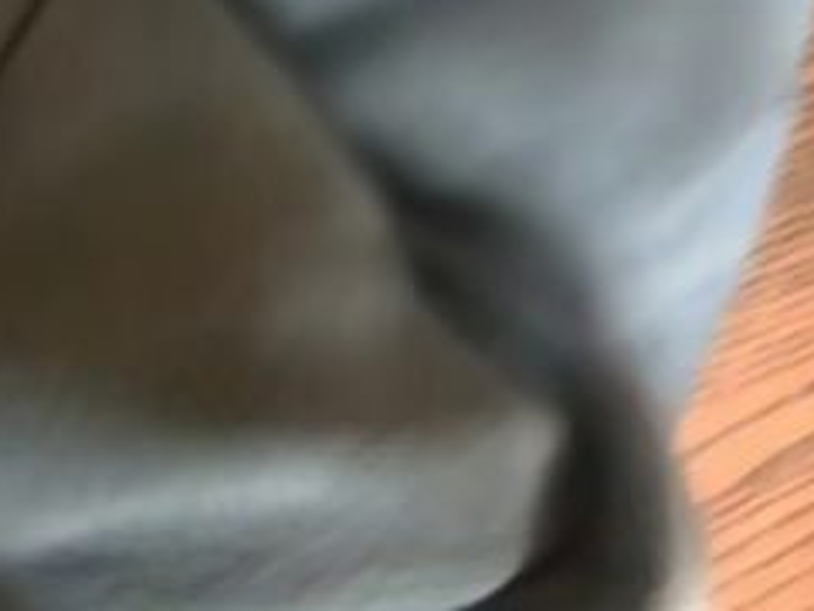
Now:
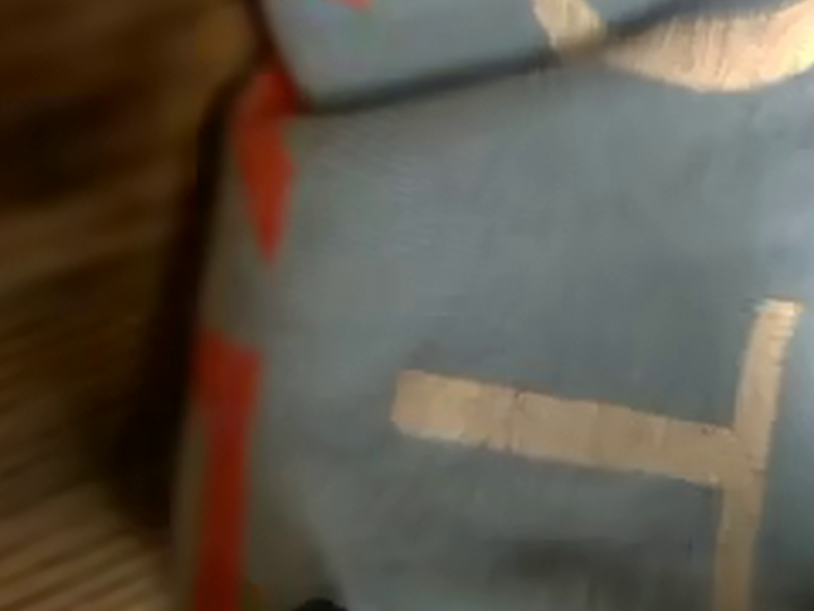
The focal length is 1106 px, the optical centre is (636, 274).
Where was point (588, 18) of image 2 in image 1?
out of view
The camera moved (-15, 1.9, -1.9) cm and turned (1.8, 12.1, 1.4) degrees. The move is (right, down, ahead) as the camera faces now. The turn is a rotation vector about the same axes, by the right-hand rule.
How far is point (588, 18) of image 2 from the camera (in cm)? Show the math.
Same point in image 1: out of view, so can't triangulate
Depth by eye ≈ 10.7 cm
